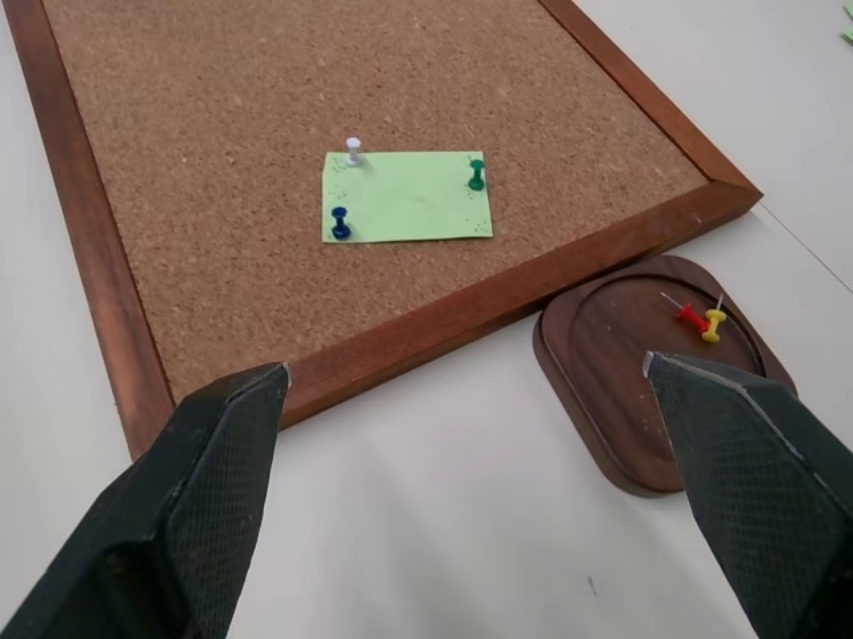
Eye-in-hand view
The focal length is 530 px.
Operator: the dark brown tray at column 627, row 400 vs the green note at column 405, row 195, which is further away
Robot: the green note
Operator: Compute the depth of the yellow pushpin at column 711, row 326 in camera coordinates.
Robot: 0.215 m
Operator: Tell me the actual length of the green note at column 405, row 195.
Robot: 0.074 m
